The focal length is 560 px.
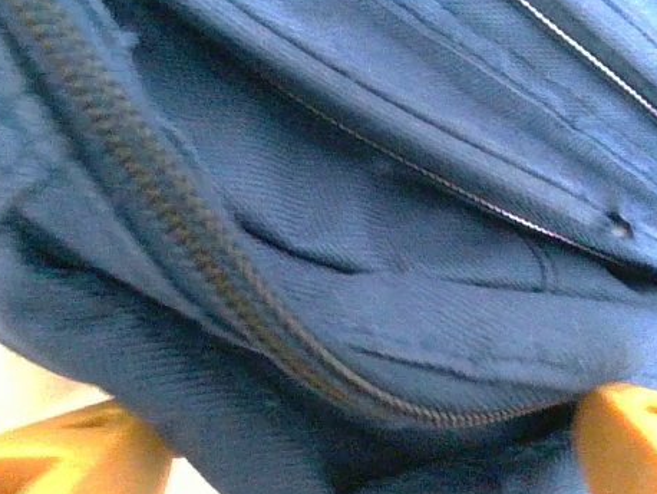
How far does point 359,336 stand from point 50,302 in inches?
1.53

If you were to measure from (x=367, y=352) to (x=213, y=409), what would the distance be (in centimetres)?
2.1

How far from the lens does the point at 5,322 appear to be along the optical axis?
0.230ft

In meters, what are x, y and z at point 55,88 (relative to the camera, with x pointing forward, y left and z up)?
(0.062, 0.030, 0.018)

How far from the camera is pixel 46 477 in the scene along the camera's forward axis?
70 mm

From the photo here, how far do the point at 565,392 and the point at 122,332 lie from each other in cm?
6.4

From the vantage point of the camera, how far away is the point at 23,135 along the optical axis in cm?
6.4

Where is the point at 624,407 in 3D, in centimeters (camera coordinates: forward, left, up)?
(7.8, -4.2, -2.3)

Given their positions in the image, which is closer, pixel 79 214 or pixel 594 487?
pixel 79 214

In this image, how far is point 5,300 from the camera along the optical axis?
0.227ft

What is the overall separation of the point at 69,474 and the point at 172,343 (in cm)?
1.9

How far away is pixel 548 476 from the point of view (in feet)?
0.304

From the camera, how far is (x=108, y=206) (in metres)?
0.066

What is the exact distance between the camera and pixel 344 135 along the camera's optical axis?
0.091 m

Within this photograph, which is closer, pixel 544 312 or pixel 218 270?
pixel 218 270

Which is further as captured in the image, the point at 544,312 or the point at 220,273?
the point at 544,312

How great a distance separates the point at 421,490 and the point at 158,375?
0.147 feet

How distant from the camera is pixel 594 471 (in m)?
0.088

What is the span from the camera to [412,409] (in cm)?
7.6

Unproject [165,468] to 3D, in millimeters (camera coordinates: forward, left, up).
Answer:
(97, 27, -36)

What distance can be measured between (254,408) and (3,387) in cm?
5.1
